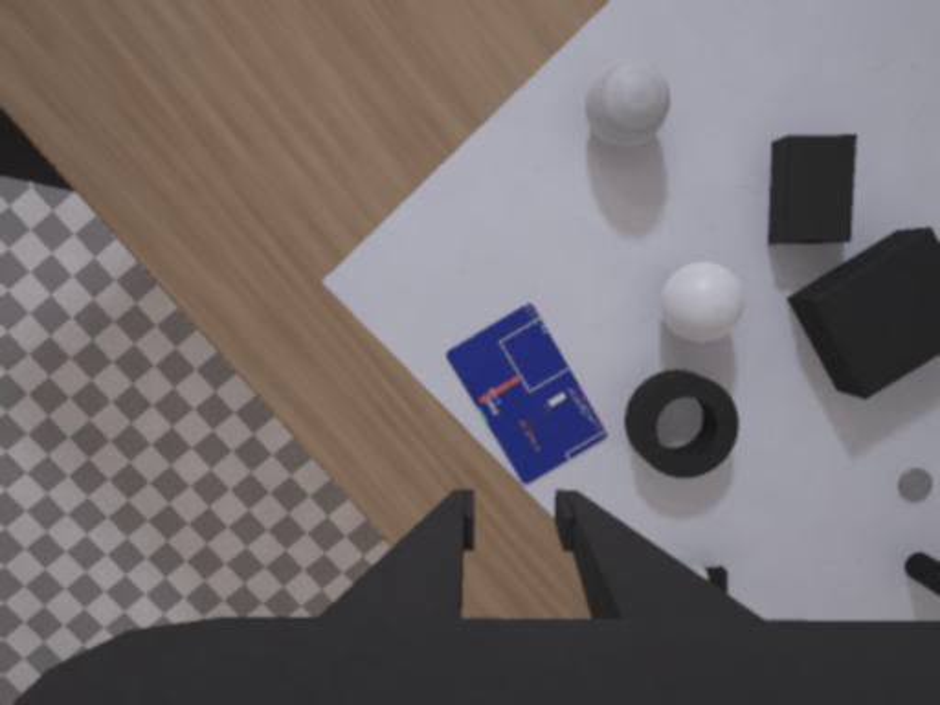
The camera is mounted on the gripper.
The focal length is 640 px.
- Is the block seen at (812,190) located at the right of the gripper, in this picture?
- yes
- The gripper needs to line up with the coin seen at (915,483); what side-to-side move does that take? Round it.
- 24 cm right
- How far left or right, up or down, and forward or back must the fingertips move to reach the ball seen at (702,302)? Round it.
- 10 cm right, 4 cm up and 15 cm forward
